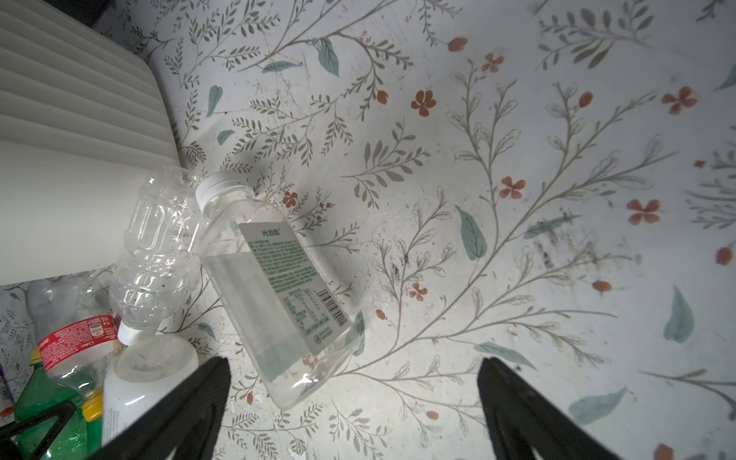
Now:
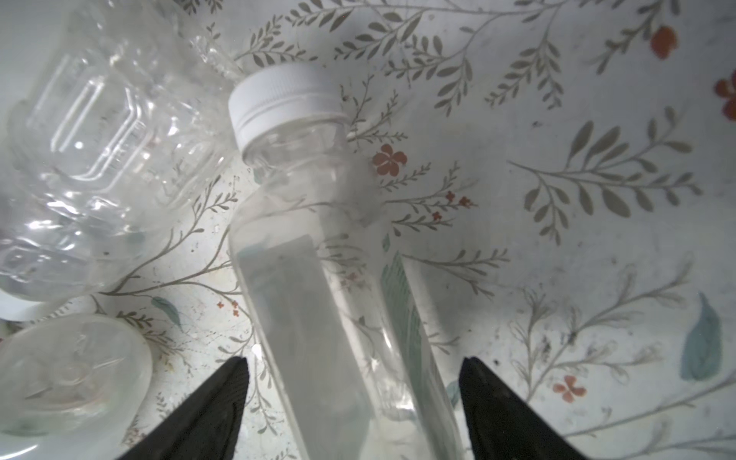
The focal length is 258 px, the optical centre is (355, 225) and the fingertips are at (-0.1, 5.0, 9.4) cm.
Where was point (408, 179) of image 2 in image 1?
[301, 204]
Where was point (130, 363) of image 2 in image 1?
[184, 356]
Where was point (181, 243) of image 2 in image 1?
[206, 286]
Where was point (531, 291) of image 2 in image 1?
[376, 240]
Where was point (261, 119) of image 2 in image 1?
[206, 199]
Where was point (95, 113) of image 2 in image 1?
[150, 220]
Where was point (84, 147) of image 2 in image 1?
[148, 234]
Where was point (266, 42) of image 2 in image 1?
[226, 166]
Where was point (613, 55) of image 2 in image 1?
[365, 110]
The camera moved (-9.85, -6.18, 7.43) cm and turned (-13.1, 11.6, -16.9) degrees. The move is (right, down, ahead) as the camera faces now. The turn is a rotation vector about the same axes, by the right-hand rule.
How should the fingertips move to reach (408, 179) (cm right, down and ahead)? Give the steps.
Match in image 1: (301, 204)
Lens distortion: small
Corrected for the turn = (301, 204) rotated by (13.1, -11.6, 16.9) degrees = (258, 114)
Parallax in x = 258 - 408 = -150 px
Pixels from centre = 258 - 355 = -97 px
Depth = (focal length × move right - pixels from centre × move ahead) / parallax = (258 × (-9.85) - (-97) × 7.43) / (-150) = (-2541.3 - (-720.71)) / (-150) = -1820.59 / (-150) = 12.1 cm
Right of the camera ≈ 2.5 cm
Down from the camera ≈ -2.0 cm
From the fingertips = (right, down, depth) - fingertips = (2.5, -2.0, 12.1) - (-0.1, 5.0, 9.4) = (2.6, -7.0, 2.7) cm
Would the fingertips close on that exact spot? no
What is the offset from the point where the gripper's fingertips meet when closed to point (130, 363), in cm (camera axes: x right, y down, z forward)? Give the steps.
Match in image 1: (184, 356)
Lens distortion: small
Corrected for the turn = (184, 356) rotated by (13.1, -11.6, 16.9) degrees = (85, 239)
Parallax in y = 239 - 363 = -124 px
Pixels from centre = 239 - 225 = 14 px
Depth = (focal length × move down - pixels from centre × move ahead) / parallax = (258 × (-6.18) - 14 × 7.43) / (-124) = (-1594.44 - 104.02) / (-124) = -1698.46 / (-124) = 13.7 cm
Right of the camera ≈ -11.9 cm
Down from the camera ≈ 7.0 cm
From the fingertips = (right, down, depth) - fingertips = (-11.9, 7.0, 13.7) - (-0.1, 5.0, 9.4) = (-11.8, 2.0, 4.3) cm
Would the fingertips close on that exact spot? no
